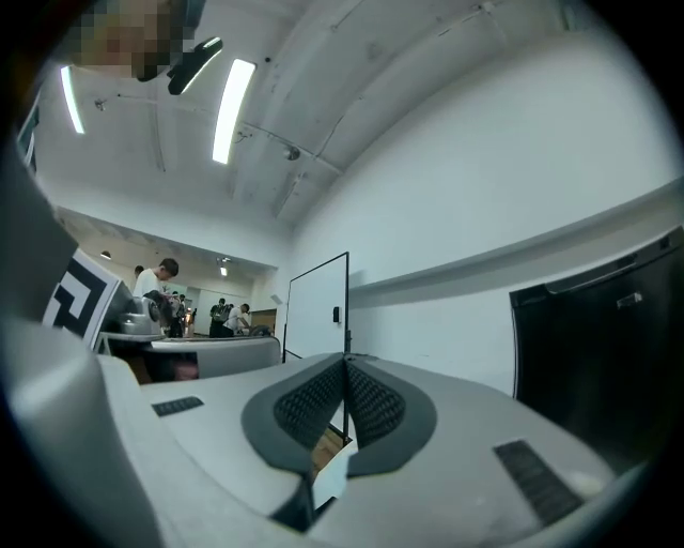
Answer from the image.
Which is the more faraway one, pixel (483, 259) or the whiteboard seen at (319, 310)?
whiteboard seen at (319, 310)
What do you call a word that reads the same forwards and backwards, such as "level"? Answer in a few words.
A palindrome.
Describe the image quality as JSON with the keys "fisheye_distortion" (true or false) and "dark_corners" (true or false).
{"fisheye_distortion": true, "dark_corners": true}
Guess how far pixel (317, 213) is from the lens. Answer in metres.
2.24
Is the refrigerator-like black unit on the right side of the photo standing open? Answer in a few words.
No, it looks shut.
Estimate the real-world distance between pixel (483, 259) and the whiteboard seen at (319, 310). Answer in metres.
1.20
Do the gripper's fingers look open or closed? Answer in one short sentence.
The gripper looks closed or nearly closed, with its finger tips together.
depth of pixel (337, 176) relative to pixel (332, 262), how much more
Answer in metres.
0.67
